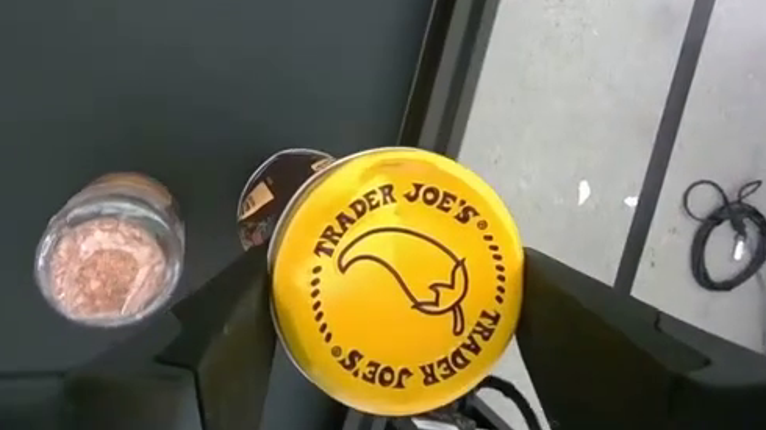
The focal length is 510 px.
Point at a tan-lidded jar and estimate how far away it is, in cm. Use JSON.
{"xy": [108, 269], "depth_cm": 14.1}
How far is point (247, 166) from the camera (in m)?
0.207
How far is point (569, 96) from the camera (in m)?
1.268
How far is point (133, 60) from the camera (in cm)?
18.8
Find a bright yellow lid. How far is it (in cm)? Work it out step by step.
Location: (396, 257)
Edge pixels: (397, 149), (397, 415)
Size in pixels = 415 - 149 = 266 px
Real size ≈ 4.8 cm
Distance = focal length * real size / size in pixels = 510 * 4.8 / 266 = 9.2 cm
